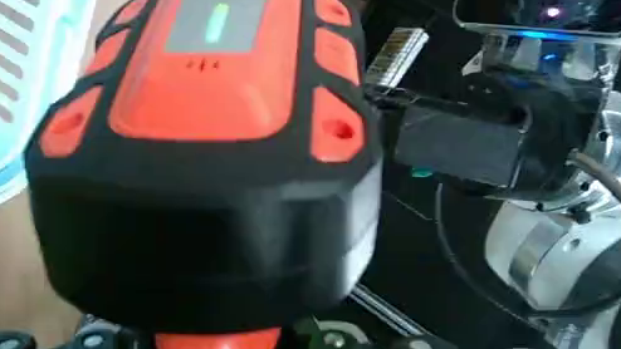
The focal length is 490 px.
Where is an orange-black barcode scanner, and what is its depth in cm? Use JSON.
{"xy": [204, 171], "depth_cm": 7.1}
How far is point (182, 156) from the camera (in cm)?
7.4
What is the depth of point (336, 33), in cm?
10.5
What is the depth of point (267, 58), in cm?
9.1
